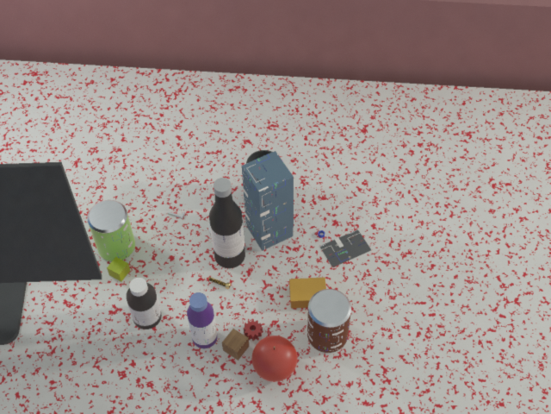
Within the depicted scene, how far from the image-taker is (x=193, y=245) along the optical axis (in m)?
1.679

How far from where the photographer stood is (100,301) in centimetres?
161.1

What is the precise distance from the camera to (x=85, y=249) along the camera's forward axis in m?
1.456

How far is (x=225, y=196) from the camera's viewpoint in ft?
4.851

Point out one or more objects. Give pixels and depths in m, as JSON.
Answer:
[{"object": "bottle", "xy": [226, 227], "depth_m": 1.532}, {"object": "card", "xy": [345, 248], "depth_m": 1.669}]

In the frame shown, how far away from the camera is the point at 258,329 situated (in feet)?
5.097

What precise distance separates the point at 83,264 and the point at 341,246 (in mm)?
496

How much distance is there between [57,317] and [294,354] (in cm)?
45.4

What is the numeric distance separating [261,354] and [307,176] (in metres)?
0.442

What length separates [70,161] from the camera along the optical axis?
5.906ft

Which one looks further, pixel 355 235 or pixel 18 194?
pixel 355 235

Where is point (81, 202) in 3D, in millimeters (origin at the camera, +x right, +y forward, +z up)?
(-393, 1741, 10)

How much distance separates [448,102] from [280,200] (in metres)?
0.533

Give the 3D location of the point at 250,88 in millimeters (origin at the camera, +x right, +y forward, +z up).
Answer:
(-56, 1910, 263)

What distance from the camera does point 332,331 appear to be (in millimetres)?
1472

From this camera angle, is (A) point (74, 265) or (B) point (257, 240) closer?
(A) point (74, 265)

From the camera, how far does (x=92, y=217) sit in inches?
62.44

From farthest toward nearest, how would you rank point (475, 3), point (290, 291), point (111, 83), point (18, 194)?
1. point (111, 83)
2. point (475, 3)
3. point (290, 291)
4. point (18, 194)
